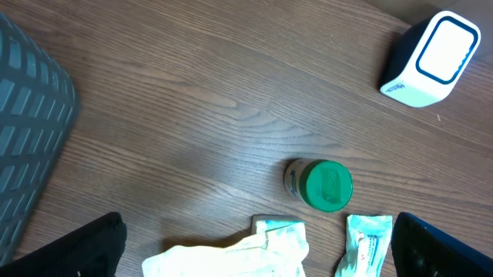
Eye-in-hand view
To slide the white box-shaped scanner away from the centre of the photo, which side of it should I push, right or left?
left
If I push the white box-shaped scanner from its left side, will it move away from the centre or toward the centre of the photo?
away from the centre
